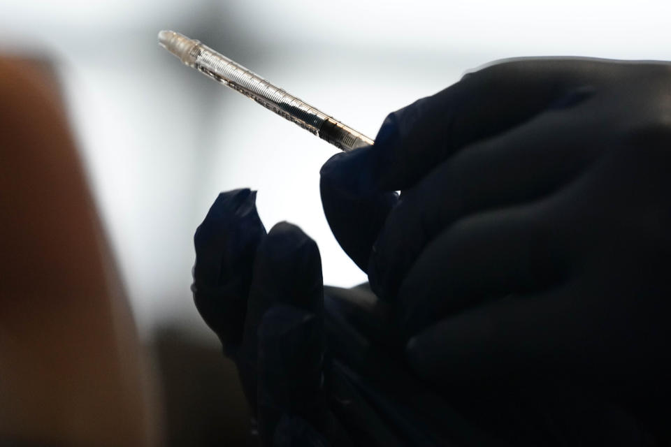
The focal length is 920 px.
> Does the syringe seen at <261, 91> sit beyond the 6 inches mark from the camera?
Yes.
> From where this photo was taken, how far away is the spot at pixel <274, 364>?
The camera is 8.7 inches from the spot at pixel <274, 364>.
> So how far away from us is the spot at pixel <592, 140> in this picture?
8.4 inches.
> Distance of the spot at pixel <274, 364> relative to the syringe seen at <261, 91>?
Roughly 3.1 inches.
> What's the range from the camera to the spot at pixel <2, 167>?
The depth is 13.1 inches.
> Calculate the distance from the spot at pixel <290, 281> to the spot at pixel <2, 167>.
I get 6.3 inches.
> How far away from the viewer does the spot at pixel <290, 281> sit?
It's roughly 8.7 inches from the lens.
